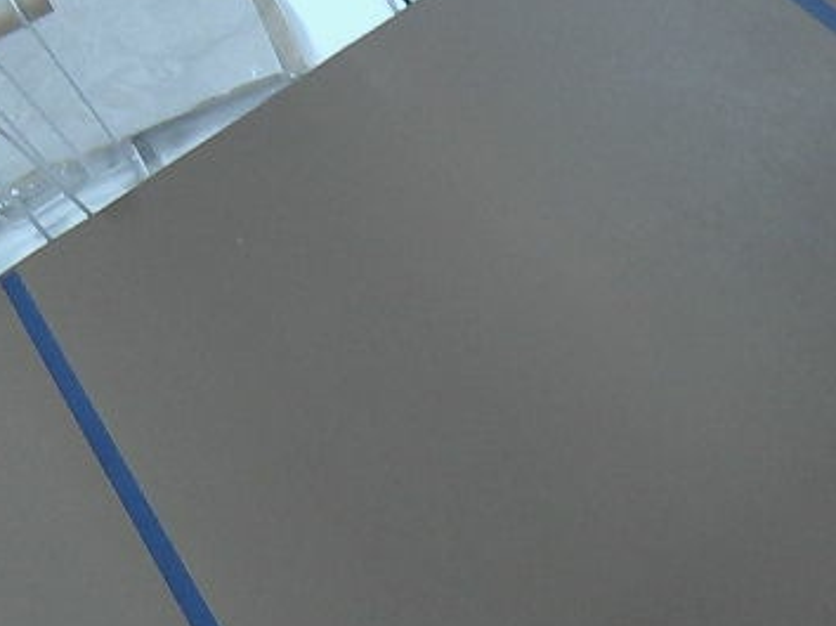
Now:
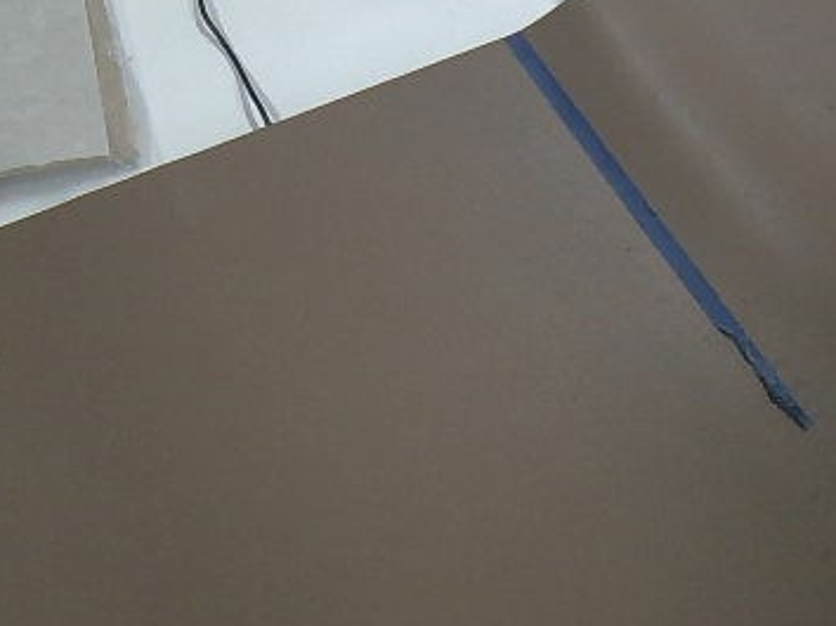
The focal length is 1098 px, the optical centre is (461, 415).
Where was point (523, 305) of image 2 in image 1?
[698, 96]
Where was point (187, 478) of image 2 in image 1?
[430, 305]
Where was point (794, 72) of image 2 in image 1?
out of view
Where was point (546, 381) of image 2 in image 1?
[735, 157]
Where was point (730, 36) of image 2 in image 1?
out of view
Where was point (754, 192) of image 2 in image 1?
out of view
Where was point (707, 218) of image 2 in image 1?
out of view
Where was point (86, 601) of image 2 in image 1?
[368, 420]
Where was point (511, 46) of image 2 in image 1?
out of view
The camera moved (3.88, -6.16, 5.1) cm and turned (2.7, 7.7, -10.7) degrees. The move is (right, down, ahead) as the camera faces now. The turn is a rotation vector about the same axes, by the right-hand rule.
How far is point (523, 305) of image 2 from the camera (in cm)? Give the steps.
Match in image 1: (698, 96)
Lens distortion: small
Corrected for the turn = (698, 96) rotated by (-2.7, -7.7, 10.7) degrees = (594, 192)
Shift in y = 192 − 305 = -113 px
Pixels from centre = 192 − 415 = -223 px
Depth = (focal length × move down − pixels from centre × move ahead) / shift = (1098 × (-6.16) − (-223) × 5.1) / (-113) = (-6763.68 − (-1137.3)) / (-113) = -5626.38 / (-113) = 49.8 cm
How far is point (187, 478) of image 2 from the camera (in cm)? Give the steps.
Match in image 1: (430, 305)
Lens distortion: small
Corrected for the turn = (430, 305) rotated by (-2.7, -7.7, 10.7) degrees = (299, 338)
Shift in y = 338 − 478 = -140 px
Pixels from centre = 338 − 415 = -77 px
Depth = (focal length × move down − pixels from centre × move ahead) / shift = (1098 × (-6.16) − (-77) × 5.1) / (-140) = (-6763.68 − (-392.7)) / (-140) = -6370.98 / (-140) = 45.5 cm
